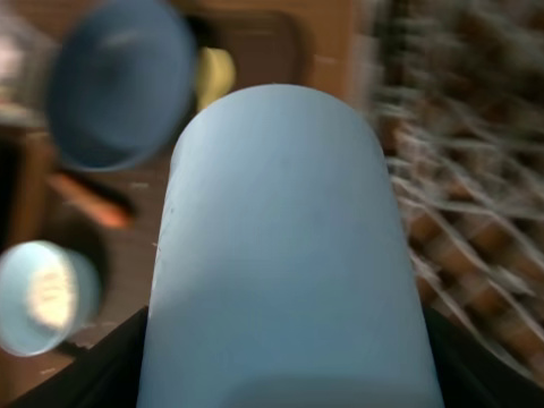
The surface at x=466, y=257 sits 12 in from the camera.
Between the surface at x=167, y=334 and the surface at x=400, y=254, the distance is 2 in.
The camera sees the surface at x=314, y=109 at a depth of 4 in.
